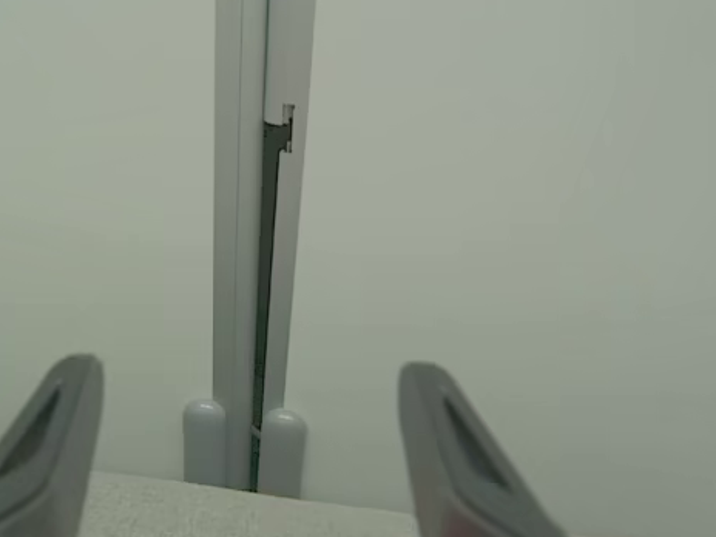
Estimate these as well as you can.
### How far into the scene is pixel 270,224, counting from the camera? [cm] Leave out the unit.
60.1

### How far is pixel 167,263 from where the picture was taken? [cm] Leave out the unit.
60.0

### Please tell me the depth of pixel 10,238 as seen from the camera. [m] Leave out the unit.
0.600

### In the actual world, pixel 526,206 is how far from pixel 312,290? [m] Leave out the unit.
0.172

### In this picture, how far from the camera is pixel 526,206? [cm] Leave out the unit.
56.9

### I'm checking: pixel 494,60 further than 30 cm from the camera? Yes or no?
yes

